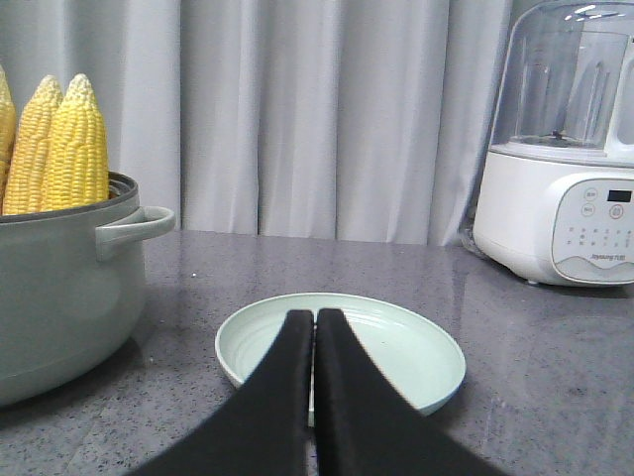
### Compare the depth of the curtain @ (327, 110) and the pale green plate @ (396, 348); which is closer to the camera? Tell me briefly.
The pale green plate is closer to the camera.

### Measure the pale green plate @ (396, 348) to the white blender @ (559, 198), straight line. In millimetres, please. Tell me briefly.
About 303 mm.

### As seen in the photo, which lies farther from the camera: the surface at (172, 156) or the white blender @ (559, 198)? Tell me briefly.
The more distant is the surface at (172, 156).

### Is the surface at (496, 414) nearer to the camera than the surface at (259, 74), or the other way round? Tell me briefly.
The surface at (496, 414), by the look of it.

### Is the surface at (566, 384) less than 700 mm from the camera? Return a boolean.
true

### Guess how far the surface at (137, 298) is from the lens. In millimetres, please. Tell me briefly.
Close to 395 mm.

